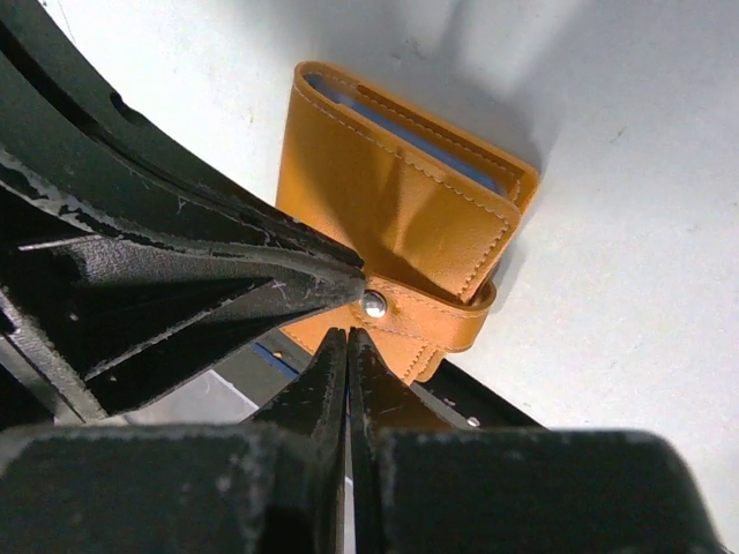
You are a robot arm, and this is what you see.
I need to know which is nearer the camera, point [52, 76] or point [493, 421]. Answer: The nearer one is point [52, 76].
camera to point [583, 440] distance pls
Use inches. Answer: Depth: 1.4 inches.
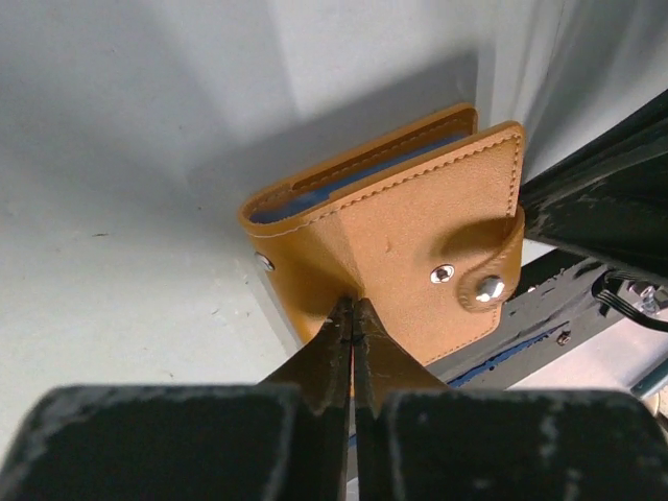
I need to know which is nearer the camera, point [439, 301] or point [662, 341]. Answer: The nearer one is point [439, 301].
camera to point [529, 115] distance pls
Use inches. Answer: Depth: 5.6 inches.
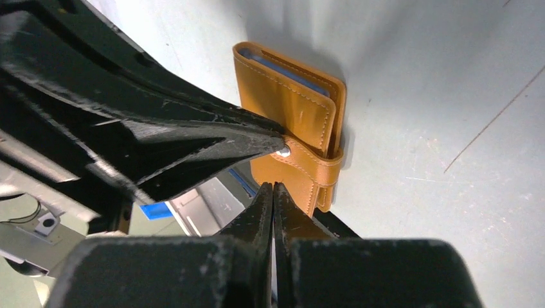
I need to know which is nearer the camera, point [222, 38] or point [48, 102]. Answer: The nearer one is point [48, 102].
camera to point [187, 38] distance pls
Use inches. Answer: Depth: 9.1 inches.
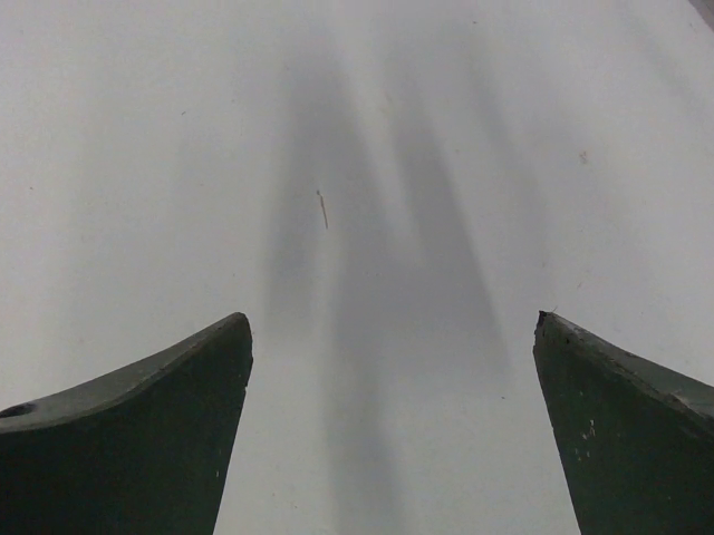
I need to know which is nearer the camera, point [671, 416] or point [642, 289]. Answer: The nearer one is point [671, 416].
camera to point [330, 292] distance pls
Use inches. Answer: Depth: 9.3 inches.
